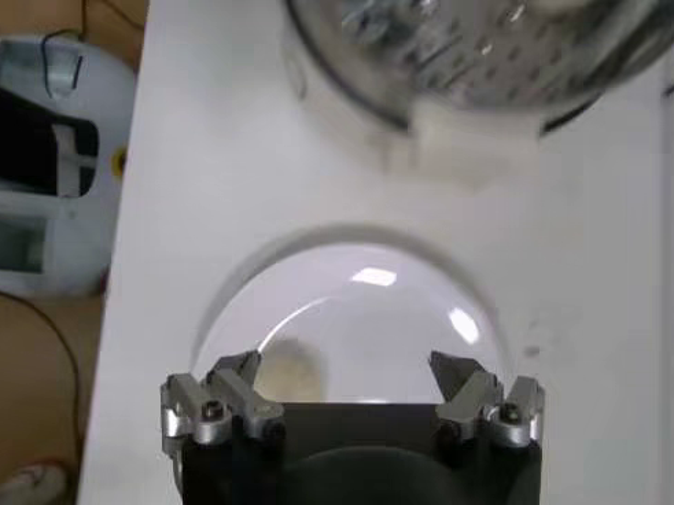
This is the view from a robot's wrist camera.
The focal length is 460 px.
Input: depth from camera for the plate at column 360, row 308
In inches, please. A rough figure will do.
Output: 18 inches
Input: Tell me how far into the scene the spot at column 312, row 448 sits, measured from the camera. In inches, please. A rough figure will do.
Output: 6 inches
Input: How far is the plate at column 360, row 308 away from the spot at column 516, row 214 in inches? A rough figure will do.
Output: 8 inches
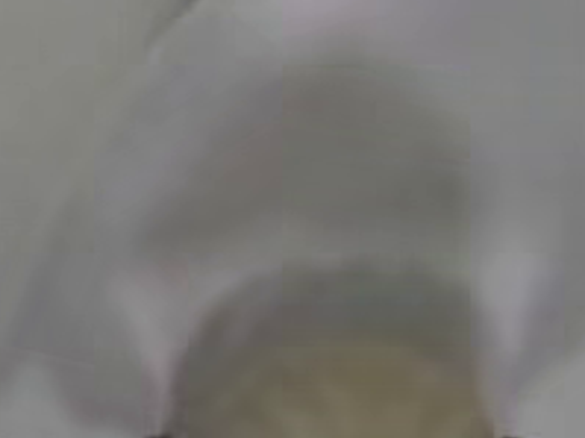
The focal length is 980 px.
Input: depth from camera for the spot at column 465, row 19
In inches, please. A rough figure will do.
Output: 10 inches
Input: Tell me how far into the scene the spot at column 583, row 216 sits, measured from the camera. In inches, please. A rough figure will do.
Output: 10 inches
Input: How far is the spot at column 521, row 89 away from the spot at column 213, row 139 in inches? A rough figure will do.
Output: 3 inches
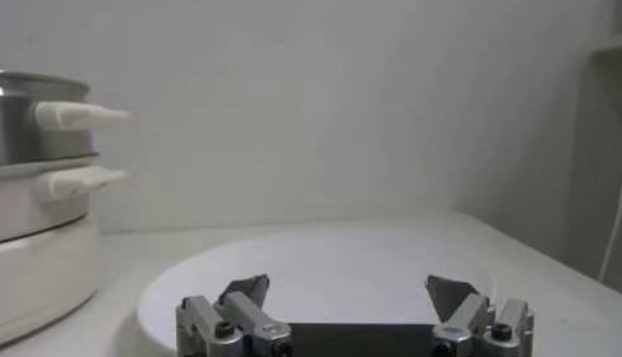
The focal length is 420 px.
Input: depth from camera for the plate at column 337, row 268
In inches, please. A rough figure will do.
Output: 18 inches
Input: Tell me how far into the scene the spot at column 273, row 41 sits, measured from the camera. In inches, please. A rough figure will do.
Output: 27 inches
Input: How far is the spot at column 104, row 232 away from the spot at column 86, row 3 in inches? A rough figure will do.
Output: 15 inches
